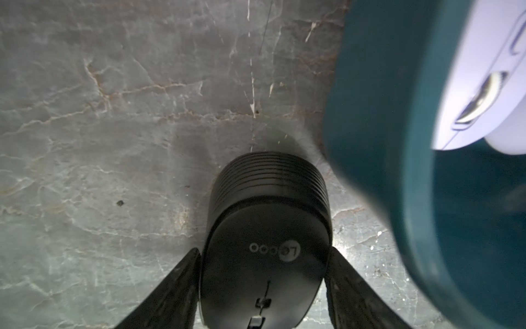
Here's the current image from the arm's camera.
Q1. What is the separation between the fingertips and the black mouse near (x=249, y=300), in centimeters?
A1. 1.9 centimeters.

